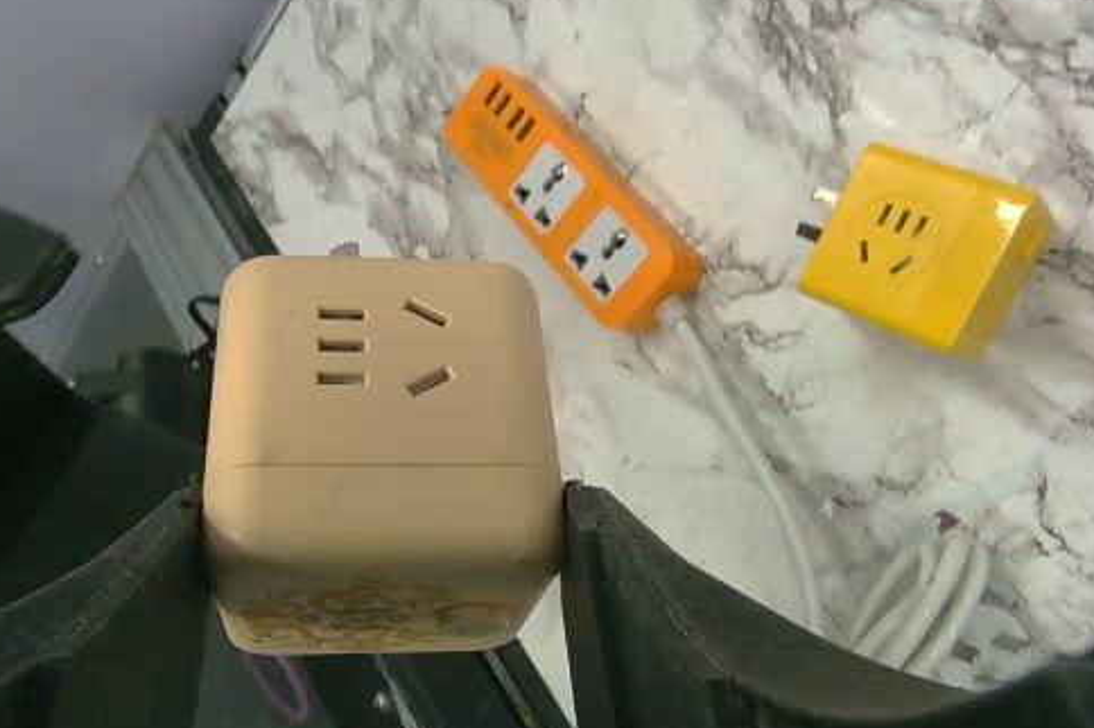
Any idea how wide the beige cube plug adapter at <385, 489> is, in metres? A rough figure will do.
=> 0.05
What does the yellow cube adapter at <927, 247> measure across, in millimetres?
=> 72
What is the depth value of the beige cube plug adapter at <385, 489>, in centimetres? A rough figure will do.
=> 13
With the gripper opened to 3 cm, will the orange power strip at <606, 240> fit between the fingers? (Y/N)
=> N.
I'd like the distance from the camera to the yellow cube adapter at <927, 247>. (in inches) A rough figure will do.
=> 12
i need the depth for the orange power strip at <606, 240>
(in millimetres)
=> 418
